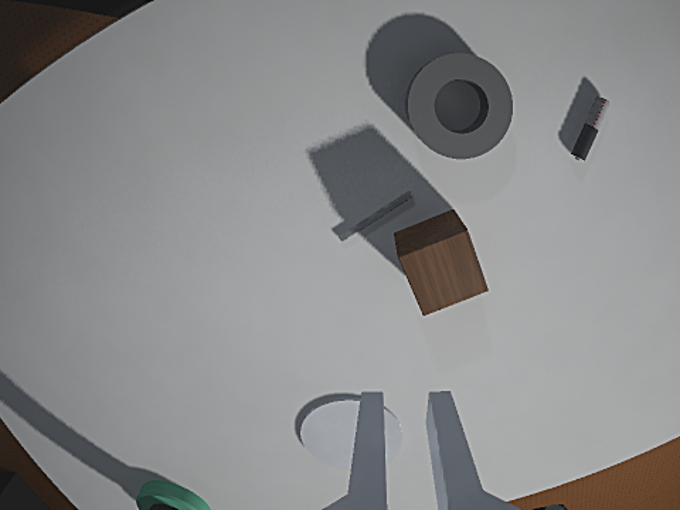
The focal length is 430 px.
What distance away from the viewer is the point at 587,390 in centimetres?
32.0

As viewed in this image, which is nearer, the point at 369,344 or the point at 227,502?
the point at 369,344

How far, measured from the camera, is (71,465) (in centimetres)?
41.4

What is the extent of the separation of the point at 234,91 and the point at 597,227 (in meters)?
0.263

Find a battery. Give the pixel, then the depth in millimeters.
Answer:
(591, 128), 231 millimeters

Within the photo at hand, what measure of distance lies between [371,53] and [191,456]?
15.32 inches

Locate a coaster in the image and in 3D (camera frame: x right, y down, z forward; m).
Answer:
[337, 431], at (-0.003, 0.150, 0.343)

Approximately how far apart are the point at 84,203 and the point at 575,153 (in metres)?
0.349

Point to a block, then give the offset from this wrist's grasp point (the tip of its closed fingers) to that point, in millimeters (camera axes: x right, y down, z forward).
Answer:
(439, 262), offset (39, -38, 127)

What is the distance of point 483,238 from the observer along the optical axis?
0.903 feet

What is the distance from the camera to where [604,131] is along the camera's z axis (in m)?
0.240

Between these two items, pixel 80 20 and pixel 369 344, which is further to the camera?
pixel 80 20

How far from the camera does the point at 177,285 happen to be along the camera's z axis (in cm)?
30.4

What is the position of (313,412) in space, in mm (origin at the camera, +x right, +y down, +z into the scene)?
(-23, 130, 336)

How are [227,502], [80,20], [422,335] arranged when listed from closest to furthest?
[422,335] < [227,502] < [80,20]

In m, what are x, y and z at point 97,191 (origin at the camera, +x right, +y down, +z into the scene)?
(-0.180, -0.046, 0.280)

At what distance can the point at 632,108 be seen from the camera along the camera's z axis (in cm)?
23.2

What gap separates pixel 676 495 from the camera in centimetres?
154.2

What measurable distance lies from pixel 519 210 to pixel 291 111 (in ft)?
0.529

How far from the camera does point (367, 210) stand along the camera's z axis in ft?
0.897
